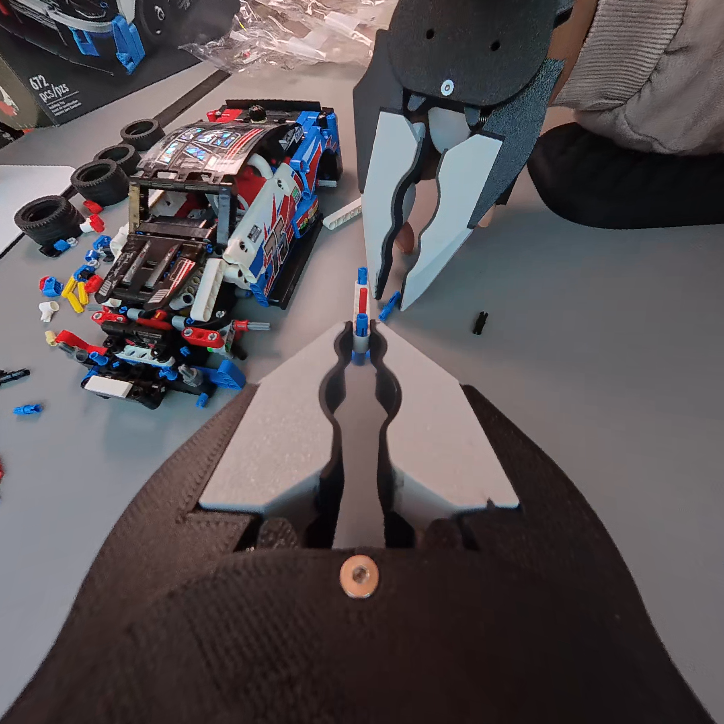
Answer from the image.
Does pixel <495, 523> lie farther from the camera than the part-built car at <222, 236>?
A) Yes B) No
B)
What's the z-distance of pixel <711, 402> from the camera?
A) 7 in B) 12 in C) 21 in D) 38 in
A)
Pixel <347, 453> is less than 3 in from camera, true?
A) Yes B) No
B)
